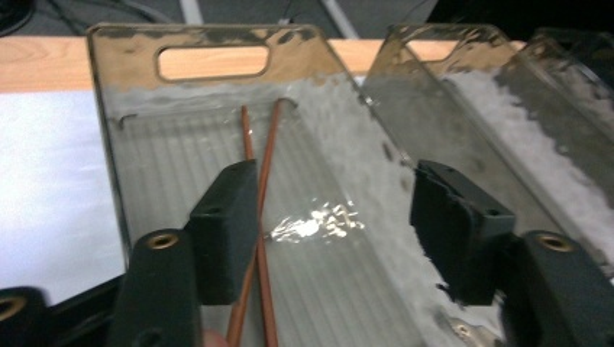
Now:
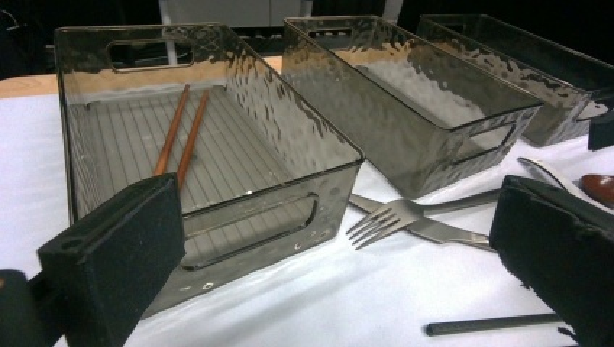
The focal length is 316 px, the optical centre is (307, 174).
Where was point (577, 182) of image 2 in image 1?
out of view
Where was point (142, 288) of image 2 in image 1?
on the gripper
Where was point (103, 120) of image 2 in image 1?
[143, 149]
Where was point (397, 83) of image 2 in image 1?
[493, 119]
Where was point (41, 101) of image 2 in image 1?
[56, 104]
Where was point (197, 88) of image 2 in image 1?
[260, 101]
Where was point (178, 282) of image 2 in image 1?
out of view
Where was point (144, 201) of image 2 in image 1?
on the gripper
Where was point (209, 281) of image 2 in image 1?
out of view
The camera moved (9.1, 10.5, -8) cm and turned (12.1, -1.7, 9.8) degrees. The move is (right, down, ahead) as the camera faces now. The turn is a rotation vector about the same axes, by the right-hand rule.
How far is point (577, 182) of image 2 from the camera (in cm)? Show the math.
In image 1: out of view, so can't triangulate
Estimated depth ≈ 33.9 cm
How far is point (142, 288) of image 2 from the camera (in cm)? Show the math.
In image 1: it moves with the camera, so can't triangulate
Estimated depth ≈ 6.8 cm
